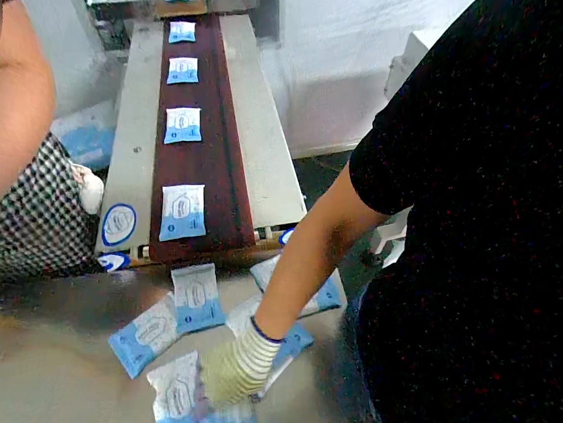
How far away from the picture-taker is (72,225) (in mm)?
683

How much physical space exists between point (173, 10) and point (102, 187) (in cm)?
85.9

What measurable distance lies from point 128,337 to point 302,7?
59.3cm

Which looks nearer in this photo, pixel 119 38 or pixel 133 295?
pixel 133 295

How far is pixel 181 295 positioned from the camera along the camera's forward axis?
63.2 cm

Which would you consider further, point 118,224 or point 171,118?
point 171,118

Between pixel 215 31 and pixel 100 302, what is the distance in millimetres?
731

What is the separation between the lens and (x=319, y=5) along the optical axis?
0.357m

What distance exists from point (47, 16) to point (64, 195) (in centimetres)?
91.7

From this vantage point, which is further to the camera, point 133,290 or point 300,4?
point 133,290

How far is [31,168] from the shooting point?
59.2cm

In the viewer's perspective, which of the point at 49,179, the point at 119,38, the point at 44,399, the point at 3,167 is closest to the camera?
the point at 3,167

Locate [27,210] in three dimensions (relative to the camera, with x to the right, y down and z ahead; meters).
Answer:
(-0.485, -0.001, 0.609)

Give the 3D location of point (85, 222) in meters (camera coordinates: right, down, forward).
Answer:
(-0.432, 0.024, 0.701)

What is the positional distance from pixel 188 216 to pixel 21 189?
302mm

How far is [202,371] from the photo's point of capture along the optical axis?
1.585 ft

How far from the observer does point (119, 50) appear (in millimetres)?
1285

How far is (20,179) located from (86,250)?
0.207m

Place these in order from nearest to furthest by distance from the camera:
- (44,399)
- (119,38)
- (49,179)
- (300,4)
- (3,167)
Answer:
(300,4) < (3,167) < (49,179) < (44,399) < (119,38)

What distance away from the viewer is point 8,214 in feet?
1.923

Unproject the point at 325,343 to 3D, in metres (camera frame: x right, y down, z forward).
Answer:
(0.082, 0.243, 0.590)

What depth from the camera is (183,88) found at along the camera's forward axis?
3.551 ft

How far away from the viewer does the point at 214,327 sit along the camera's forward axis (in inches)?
23.93
